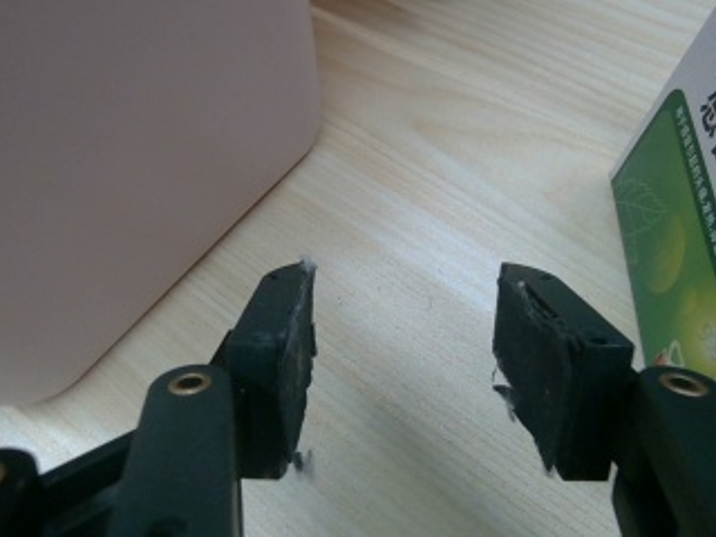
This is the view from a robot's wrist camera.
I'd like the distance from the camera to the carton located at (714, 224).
~117 mm
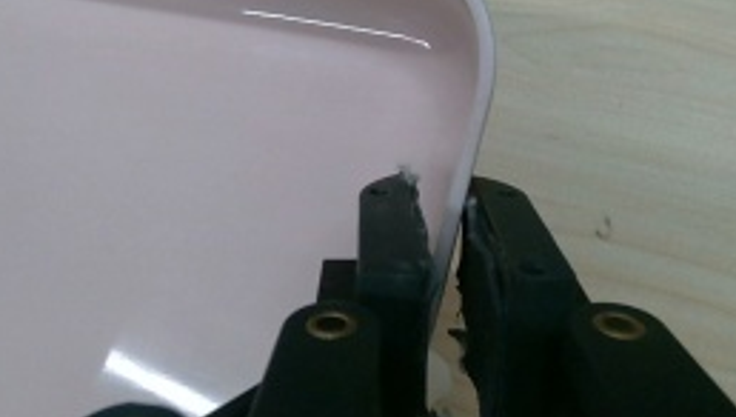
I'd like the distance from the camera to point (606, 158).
~209 mm
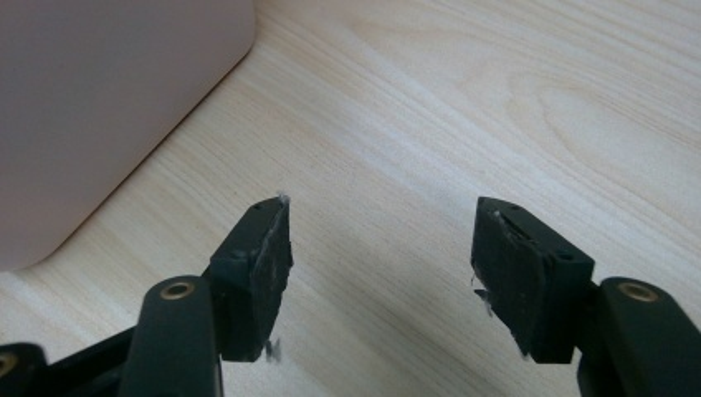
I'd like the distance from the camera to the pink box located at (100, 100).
~114 mm
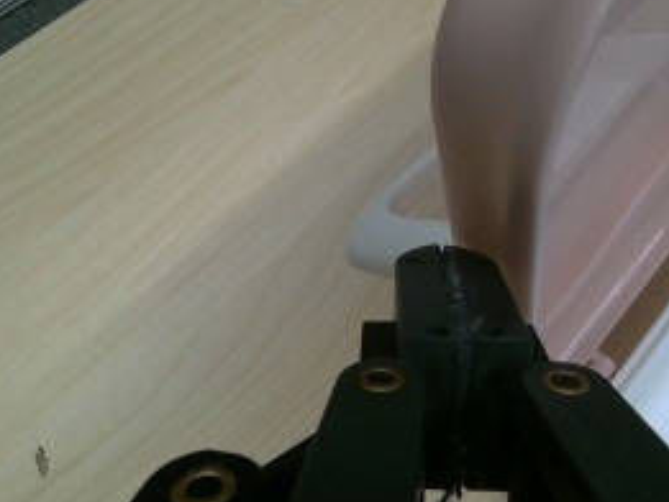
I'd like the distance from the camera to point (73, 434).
~300 mm
